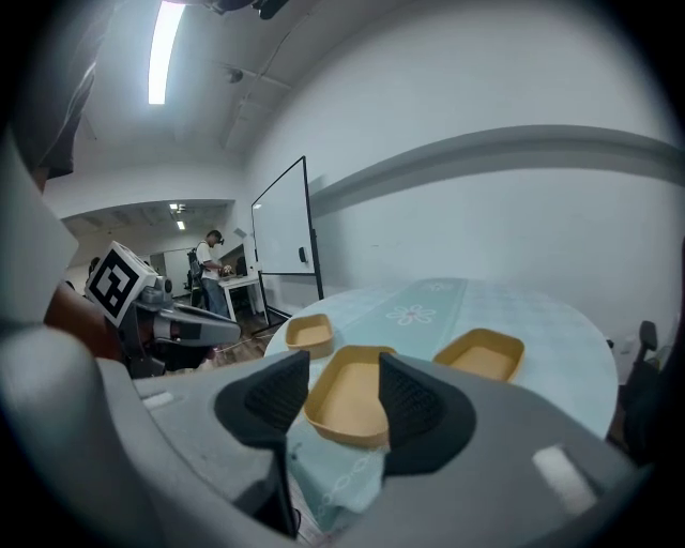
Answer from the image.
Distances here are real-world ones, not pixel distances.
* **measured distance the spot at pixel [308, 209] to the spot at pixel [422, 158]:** 0.83 metres.
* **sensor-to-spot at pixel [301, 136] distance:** 1.28 metres.
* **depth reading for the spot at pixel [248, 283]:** 2.14 metres.
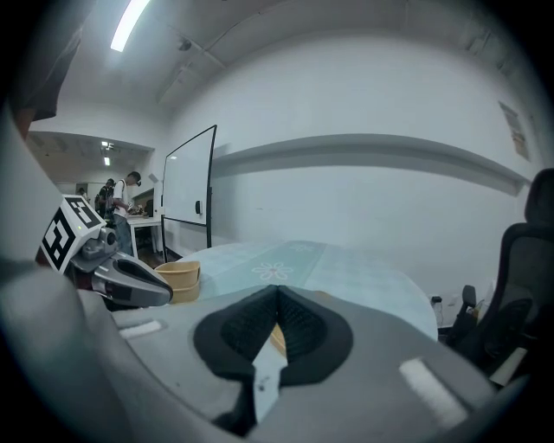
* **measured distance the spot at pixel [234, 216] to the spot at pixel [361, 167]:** 1.21 metres.
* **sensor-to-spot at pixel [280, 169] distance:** 1.05 metres.
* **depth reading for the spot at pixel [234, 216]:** 1.31 metres.
